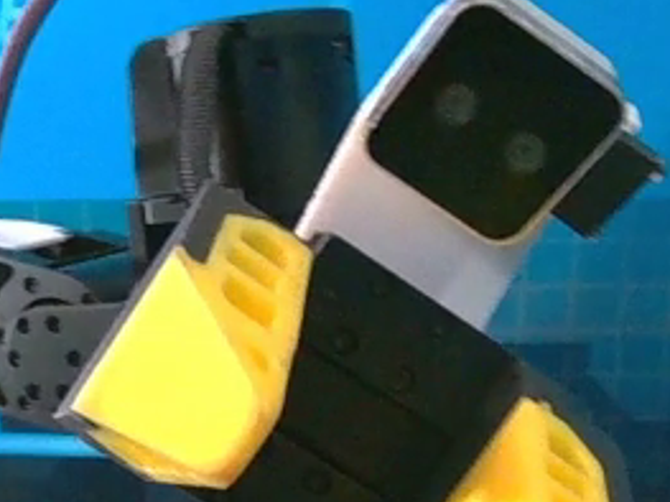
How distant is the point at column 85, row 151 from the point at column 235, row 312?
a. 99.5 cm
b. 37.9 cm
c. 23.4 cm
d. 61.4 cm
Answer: d.
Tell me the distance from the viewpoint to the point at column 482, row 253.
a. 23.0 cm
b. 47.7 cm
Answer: a.
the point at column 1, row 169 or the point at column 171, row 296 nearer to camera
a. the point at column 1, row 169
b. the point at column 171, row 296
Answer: b.
